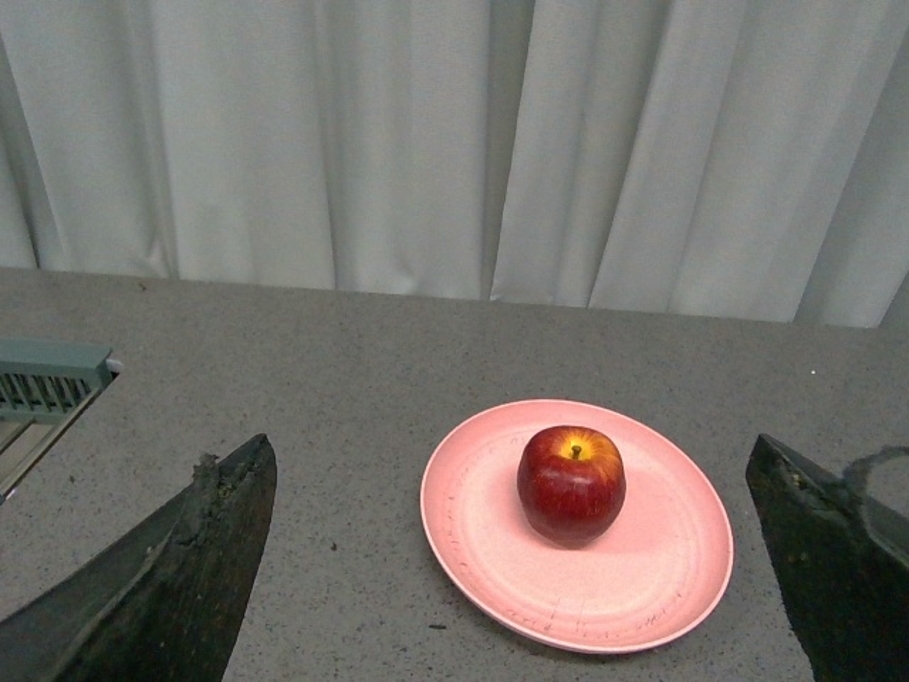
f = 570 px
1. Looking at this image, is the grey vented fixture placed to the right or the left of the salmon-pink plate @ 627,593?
Left
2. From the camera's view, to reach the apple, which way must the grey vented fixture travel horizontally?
Right
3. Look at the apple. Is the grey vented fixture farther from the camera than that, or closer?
Farther
